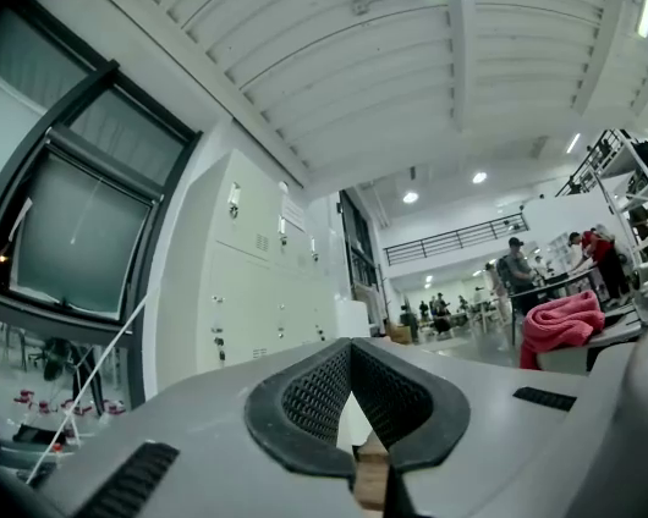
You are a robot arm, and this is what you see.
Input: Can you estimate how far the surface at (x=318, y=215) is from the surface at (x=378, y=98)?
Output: 1.51 m.
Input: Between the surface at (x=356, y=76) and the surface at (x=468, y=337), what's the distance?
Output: 4.73 m.
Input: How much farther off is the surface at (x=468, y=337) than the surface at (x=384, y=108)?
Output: 1.74 m.
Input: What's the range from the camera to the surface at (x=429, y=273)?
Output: 4.72 m.
